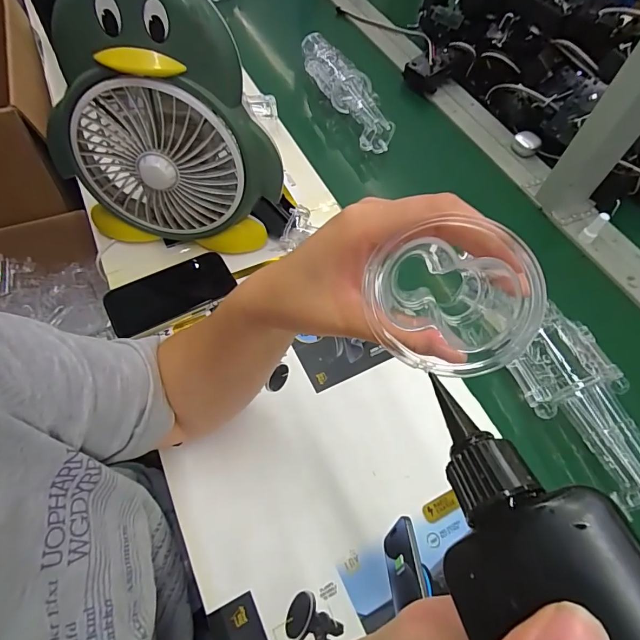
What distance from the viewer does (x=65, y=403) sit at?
28.7 centimetres

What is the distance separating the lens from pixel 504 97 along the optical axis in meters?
0.764

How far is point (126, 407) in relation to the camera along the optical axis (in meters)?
0.326

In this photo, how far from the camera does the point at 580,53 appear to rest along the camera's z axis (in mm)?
707

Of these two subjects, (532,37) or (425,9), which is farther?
(425,9)

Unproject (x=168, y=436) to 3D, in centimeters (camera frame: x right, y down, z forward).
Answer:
(-14.0, 10.8, 38.5)

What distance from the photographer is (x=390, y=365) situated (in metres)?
0.499

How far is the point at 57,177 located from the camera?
0.698 metres

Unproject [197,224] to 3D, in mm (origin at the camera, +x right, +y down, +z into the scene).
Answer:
(-155, -120, 523)

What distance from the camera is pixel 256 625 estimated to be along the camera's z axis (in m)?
0.363

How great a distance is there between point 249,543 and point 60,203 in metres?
0.661

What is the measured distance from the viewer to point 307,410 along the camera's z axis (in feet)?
1.510

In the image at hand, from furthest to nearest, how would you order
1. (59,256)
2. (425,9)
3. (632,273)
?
(425,9)
(59,256)
(632,273)

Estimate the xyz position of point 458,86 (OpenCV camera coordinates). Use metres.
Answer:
(0.274, -0.464, 0.825)

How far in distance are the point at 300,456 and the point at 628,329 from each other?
506mm

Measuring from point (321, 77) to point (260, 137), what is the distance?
1.197ft

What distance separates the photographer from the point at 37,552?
266 millimetres

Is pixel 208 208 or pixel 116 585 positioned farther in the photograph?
pixel 208 208

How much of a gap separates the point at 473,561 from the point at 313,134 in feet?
2.578

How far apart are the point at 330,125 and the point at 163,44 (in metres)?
0.460

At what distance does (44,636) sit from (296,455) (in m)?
0.235

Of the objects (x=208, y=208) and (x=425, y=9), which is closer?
(x=208, y=208)

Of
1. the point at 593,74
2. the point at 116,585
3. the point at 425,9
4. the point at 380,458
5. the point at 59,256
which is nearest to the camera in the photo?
the point at 116,585
